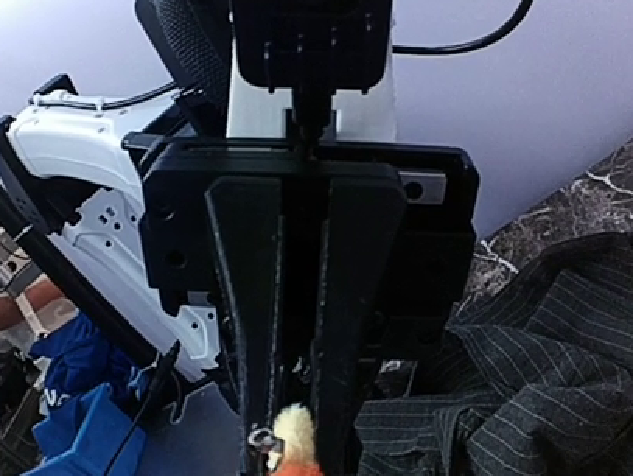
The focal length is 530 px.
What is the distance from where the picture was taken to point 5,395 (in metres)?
3.251

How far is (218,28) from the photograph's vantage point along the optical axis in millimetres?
197

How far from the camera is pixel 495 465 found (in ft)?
0.901

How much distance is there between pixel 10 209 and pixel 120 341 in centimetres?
26.2

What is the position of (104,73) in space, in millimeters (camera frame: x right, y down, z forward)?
(-263, -205, 607)

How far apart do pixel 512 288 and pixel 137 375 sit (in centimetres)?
59.8

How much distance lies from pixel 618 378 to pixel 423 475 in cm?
15.4

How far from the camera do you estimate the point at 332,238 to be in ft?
0.414

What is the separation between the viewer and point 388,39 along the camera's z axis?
113 mm

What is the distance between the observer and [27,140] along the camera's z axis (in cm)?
37.4

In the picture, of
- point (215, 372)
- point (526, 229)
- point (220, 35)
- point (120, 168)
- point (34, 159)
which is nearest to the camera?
point (220, 35)

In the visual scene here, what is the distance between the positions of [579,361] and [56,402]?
2.495ft

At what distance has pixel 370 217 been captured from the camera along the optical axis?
13.0 cm

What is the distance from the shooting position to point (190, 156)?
149 mm

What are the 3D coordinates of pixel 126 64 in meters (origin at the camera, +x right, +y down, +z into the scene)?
(-0.232, -0.213, 0.602)

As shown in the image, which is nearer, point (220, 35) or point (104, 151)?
point (220, 35)

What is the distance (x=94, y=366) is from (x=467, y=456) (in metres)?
0.651

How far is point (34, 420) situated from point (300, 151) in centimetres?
388.3

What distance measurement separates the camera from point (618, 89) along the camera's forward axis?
1.964 ft

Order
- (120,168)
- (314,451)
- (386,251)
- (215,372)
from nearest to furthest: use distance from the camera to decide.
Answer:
(314,451) → (386,251) → (120,168) → (215,372)

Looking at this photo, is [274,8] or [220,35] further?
[220,35]

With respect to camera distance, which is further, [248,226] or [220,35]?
[220,35]

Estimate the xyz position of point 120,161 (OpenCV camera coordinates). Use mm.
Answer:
(-123, -48, 318)
